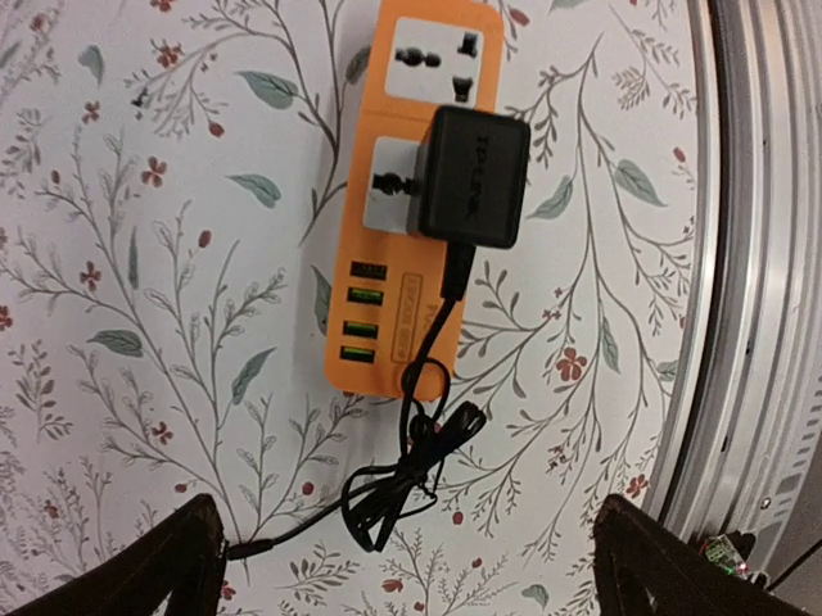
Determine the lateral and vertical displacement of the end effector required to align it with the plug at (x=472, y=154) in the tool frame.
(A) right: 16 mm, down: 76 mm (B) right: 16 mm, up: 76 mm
(B)
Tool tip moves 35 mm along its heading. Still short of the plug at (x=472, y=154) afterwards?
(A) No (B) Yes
(B)
